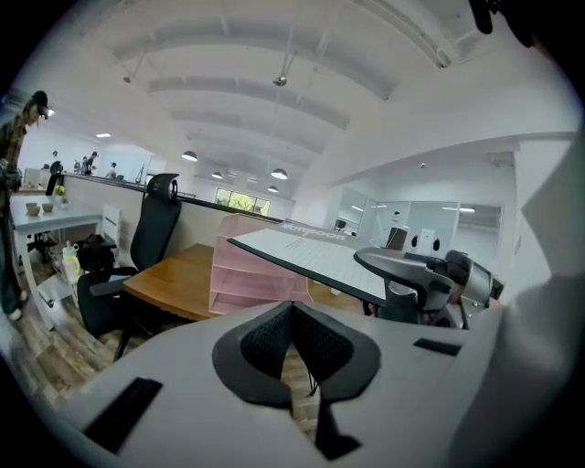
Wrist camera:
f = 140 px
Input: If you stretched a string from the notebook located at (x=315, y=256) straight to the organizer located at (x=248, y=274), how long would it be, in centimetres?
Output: 26.9cm or so.
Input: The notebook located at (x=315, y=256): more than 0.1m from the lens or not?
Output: yes
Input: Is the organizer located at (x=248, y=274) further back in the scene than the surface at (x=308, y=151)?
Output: no
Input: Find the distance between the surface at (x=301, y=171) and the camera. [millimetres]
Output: 5474mm or so.
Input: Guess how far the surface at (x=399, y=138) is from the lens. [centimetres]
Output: The depth is 136.4cm.
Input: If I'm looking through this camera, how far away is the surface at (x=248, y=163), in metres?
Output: Looks like 5.145m.
